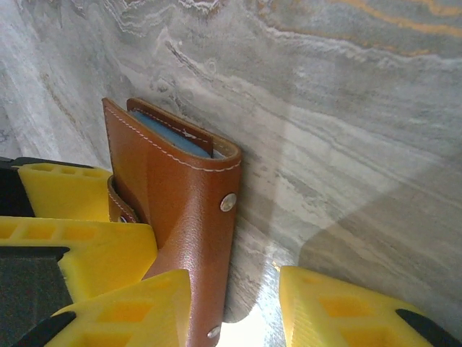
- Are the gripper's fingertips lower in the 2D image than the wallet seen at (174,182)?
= yes
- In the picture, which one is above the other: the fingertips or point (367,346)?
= the fingertips
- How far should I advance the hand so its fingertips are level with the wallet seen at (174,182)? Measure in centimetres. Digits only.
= 1.3
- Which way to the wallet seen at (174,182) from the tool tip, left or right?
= left
